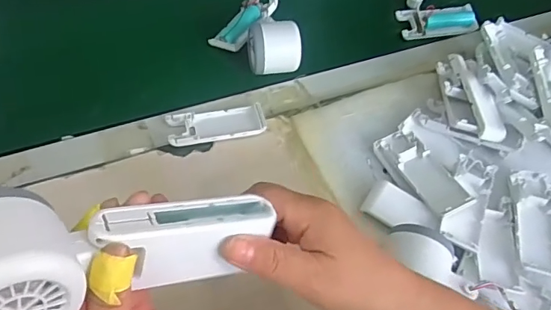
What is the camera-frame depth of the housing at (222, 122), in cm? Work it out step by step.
Edge pixels: (167, 136), (266, 123)
True size across the view ≈ 10.9 cm
Size in the image = √((266 - 167)² + (136 - 123)²) = 100 px
Focal length ≈ 470 px
Depth = focal length × true size / size in the image = 470 × 10.9 / 100 = 51.2 cm
